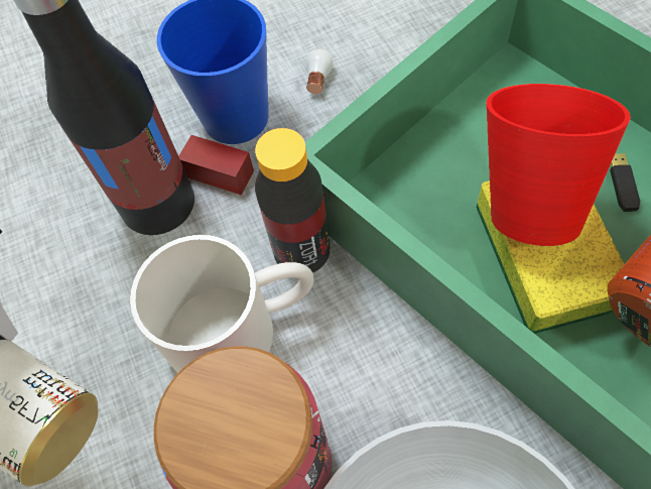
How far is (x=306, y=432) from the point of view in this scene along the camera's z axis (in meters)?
0.333

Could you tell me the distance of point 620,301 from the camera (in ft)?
1.389

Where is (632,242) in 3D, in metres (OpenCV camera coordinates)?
(0.230, -0.001, 0.508)

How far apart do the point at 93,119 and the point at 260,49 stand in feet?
0.452

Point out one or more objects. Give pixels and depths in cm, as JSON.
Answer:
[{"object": "bottle", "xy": [291, 200], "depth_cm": 42.7}, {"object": "block", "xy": [217, 164], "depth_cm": 53.6}, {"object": "cup", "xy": [216, 47], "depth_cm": 55.8}]

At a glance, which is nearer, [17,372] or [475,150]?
[17,372]

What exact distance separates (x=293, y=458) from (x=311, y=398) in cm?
3.8

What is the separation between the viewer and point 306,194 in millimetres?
430

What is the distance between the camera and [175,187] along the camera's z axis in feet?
1.674

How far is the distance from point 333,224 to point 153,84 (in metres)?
0.230

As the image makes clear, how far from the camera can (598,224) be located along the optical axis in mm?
479

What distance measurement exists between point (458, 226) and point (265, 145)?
184 mm

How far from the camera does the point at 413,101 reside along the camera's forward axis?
0.540m

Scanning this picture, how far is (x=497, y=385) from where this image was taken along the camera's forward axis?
46.9 cm

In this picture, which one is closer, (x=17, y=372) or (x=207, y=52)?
(x=17, y=372)

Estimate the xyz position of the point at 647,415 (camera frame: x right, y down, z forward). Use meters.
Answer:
(0.213, 0.113, 0.449)

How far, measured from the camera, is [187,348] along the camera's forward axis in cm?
41.0
